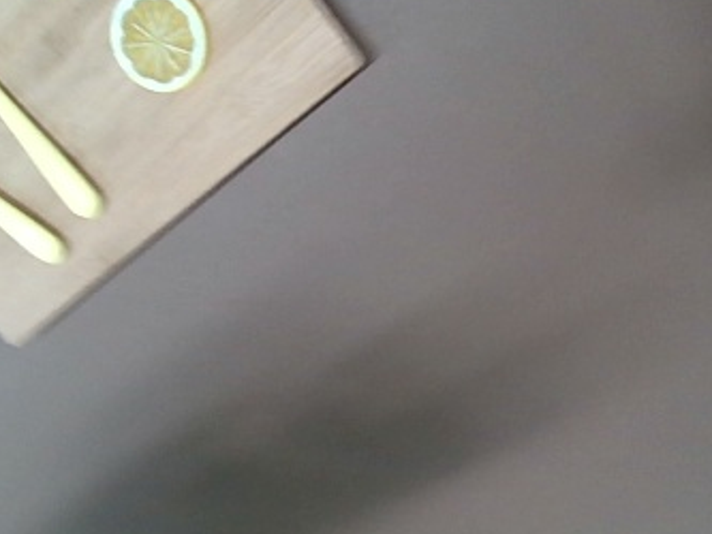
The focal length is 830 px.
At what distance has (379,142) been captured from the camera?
0.49 m

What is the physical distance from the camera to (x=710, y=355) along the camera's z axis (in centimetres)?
49.1

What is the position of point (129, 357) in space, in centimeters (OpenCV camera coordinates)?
(-16.2, 6.6, 59.9)

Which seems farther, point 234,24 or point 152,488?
point 152,488

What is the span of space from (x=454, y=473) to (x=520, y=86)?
0.27 metres

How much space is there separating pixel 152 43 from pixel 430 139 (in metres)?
0.17

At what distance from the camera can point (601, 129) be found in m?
0.46

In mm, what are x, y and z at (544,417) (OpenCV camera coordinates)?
(124, 99, 535)

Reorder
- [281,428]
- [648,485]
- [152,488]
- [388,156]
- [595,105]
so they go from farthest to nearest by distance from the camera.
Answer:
[152,488]
[281,428]
[648,485]
[388,156]
[595,105]

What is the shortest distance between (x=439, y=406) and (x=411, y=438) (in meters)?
0.03

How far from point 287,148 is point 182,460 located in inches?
10.32

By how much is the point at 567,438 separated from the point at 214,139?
0.29 metres

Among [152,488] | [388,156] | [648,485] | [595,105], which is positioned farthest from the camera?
[152,488]

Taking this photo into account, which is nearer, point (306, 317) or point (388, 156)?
point (388, 156)

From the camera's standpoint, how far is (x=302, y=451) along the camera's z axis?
0.59 meters

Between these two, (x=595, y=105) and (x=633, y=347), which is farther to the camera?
(x=633, y=347)

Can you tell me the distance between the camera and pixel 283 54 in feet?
1.56

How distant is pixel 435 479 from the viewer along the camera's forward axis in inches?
22.61

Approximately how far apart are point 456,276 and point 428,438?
12.4 cm

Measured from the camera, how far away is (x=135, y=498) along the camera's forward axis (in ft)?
2.14

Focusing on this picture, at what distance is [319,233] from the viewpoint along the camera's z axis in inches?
20.68

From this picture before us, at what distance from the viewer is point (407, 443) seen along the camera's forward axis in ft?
1.87

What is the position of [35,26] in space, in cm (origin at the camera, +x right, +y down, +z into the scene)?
(-18.9, -14.1, 50.4)
